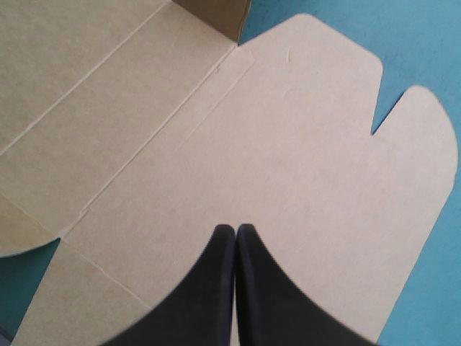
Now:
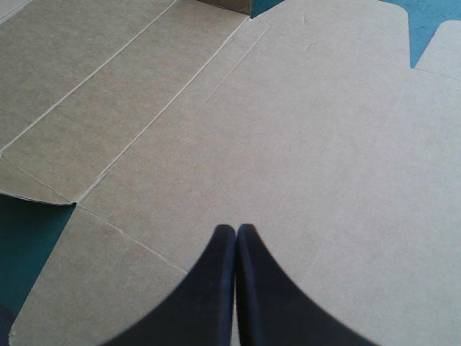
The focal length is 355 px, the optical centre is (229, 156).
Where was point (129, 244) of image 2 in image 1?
[108, 285]
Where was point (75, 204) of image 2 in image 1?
[59, 239]
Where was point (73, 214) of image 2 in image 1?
[57, 249]
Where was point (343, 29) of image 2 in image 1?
[321, 78]
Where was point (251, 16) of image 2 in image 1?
[238, 44]
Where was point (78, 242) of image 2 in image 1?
[62, 278]
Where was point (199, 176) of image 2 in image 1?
[173, 223]
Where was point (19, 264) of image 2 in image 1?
[9, 295]
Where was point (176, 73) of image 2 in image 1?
[158, 102]
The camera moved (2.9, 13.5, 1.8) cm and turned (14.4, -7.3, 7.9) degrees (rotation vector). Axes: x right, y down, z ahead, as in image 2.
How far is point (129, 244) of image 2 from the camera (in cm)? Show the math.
In image 1: (108, 285)
Lens distortion: small
Corrected for the turn = (108, 285) rotated by (-14.4, 7.3, -7.9) degrees = (171, 407)
Parallax in y = 407 - 244 = 163 px
Pixels from centre = 407 - 156 = 251 px
Depth = (focal length × move down - pixels from centre × move ahead) / parallax = (355 × 13.5 - 251 × 1.8) / 163 = (4792.5 - 451.8) / 163 = 4340.7 / 163 = 26.6 cm
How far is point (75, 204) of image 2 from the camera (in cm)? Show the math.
In image 1: (59, 239)
Lens distortion: small
Corrected for the turn = (59, 239) rotated by (-14.4, 7.3, -7.9) degrees = (117, 356)
Parallax in y = 356 - 204 = 152 px
Pixels from centre = 356 - 156 = 200 px
Depth = (focal length × move down - pixels from centre × move ahead) / parallax = (355 × 13.5 - 200 × 1.8) / 152 = (4792.5 - 360) / 152 = 4432.5 / 152 = 29.2 cm
